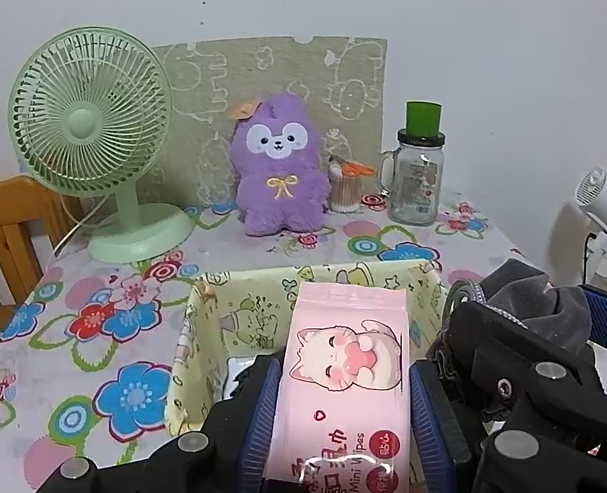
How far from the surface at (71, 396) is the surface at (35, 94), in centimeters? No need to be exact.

34 centimeters

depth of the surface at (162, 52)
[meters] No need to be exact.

0.58 meters

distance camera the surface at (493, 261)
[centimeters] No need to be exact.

51 centimeters

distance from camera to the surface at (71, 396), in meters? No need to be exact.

0.32 meters

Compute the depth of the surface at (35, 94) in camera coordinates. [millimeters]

377 millimeters

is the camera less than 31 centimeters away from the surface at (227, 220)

no

